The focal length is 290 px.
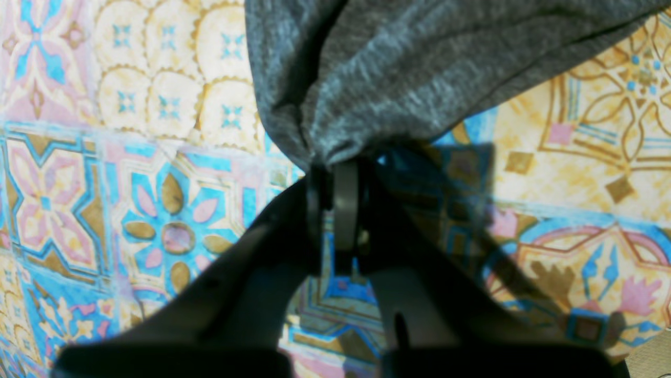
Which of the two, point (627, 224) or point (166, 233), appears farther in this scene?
point (166, 233)

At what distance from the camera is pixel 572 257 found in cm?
10.9

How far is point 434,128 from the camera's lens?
0.10m

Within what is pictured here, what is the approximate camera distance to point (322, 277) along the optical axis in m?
0.13

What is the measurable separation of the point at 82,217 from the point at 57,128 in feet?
0.16

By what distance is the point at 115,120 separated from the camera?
0.458 ft

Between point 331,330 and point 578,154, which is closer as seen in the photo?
point 578,154

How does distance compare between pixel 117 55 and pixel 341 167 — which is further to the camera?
pixel 117 55

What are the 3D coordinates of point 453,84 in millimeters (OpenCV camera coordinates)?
(37, -35, 93)

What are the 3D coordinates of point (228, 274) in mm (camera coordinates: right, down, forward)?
(-25, 19, 65)

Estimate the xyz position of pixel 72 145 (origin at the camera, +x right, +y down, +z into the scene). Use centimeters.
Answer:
(-14.2, -2.4, 14.8)

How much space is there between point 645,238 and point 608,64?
6.4 centimetres

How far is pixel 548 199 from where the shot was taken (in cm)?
10.6

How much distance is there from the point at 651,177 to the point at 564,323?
0.06m

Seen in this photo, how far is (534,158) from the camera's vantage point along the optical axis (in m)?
0.10

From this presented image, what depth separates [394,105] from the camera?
0.317ft

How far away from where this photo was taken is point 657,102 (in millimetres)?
93

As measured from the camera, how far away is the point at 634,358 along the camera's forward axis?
0.365 ft

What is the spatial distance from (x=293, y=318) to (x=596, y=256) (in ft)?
0.43

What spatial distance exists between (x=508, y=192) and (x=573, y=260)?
0.122 feet
